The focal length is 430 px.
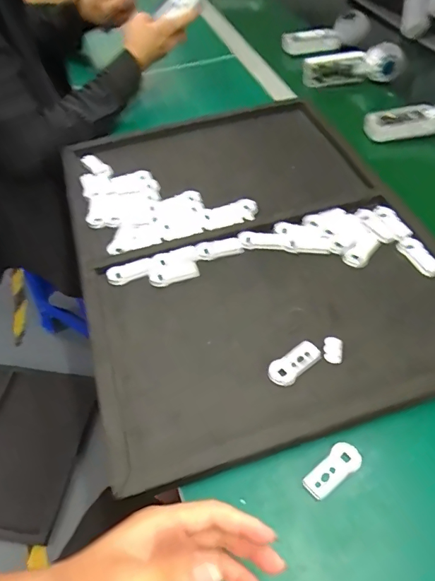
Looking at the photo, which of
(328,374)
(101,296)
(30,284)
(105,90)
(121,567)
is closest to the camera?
(121,567)

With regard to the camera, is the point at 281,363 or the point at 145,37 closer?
the point at 281,363

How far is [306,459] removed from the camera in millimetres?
393

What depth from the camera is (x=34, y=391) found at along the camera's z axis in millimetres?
1198

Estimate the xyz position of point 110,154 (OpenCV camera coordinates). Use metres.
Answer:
(-0.171, -0.217, 0.690)

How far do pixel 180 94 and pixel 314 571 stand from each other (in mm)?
773

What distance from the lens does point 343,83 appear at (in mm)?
813

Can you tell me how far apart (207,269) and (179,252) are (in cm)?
4.5

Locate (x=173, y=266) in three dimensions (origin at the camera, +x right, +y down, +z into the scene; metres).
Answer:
(-0.054, -0.029, 0.529)

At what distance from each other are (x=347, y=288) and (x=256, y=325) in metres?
0.123

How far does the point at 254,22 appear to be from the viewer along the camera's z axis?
3.621 ft

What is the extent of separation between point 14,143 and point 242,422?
0.579 m

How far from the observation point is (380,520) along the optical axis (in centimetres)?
36.5

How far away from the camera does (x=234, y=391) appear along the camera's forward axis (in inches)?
16.92

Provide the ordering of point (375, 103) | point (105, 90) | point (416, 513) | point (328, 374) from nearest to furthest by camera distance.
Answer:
point (416, 513) → point (328, 374) → point (105, 90) → point (375, 103)

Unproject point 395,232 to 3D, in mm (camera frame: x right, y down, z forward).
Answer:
(224, -73, 545)

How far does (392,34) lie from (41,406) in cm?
125.0

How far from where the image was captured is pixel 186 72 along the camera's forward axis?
2.627 feet

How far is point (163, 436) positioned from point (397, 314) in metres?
0.280

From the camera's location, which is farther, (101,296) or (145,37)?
(145,37)

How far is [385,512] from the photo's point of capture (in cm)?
36.8

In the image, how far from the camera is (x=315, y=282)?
51.3 cm
